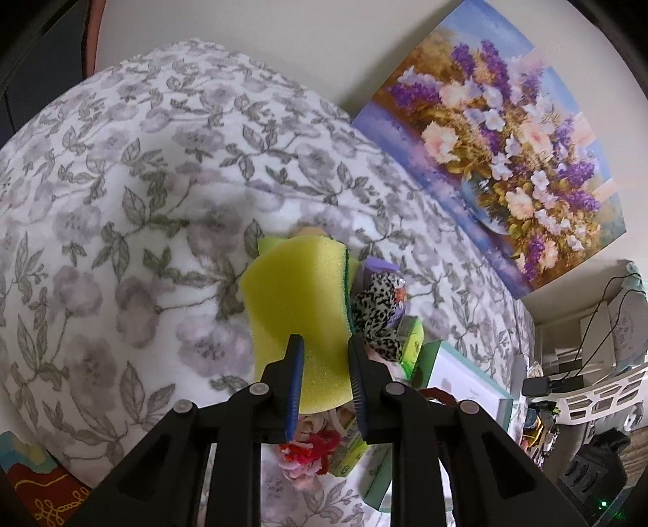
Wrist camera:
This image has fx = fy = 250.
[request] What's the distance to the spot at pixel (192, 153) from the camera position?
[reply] Roughly 25.1 centimeters.
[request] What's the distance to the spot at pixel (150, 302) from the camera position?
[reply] Roughly 18.7 centimeters.
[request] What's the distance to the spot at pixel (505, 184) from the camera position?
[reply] Roughly 36.2 centimeters.
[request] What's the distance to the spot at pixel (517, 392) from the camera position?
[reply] Roughly 38.6 centimeters.
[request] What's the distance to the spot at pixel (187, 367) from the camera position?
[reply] Roughly 18.6 centimeters.
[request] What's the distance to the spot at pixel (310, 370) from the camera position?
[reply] Roughly 11.7 centimeters.
